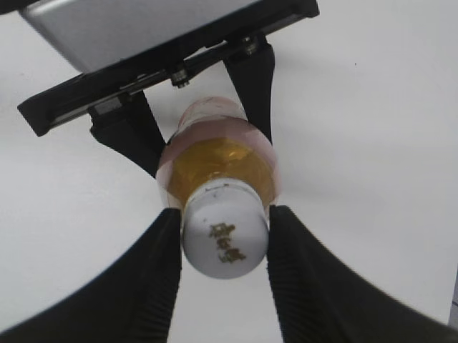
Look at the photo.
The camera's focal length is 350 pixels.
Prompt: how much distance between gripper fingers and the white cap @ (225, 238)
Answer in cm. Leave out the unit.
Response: 0.9

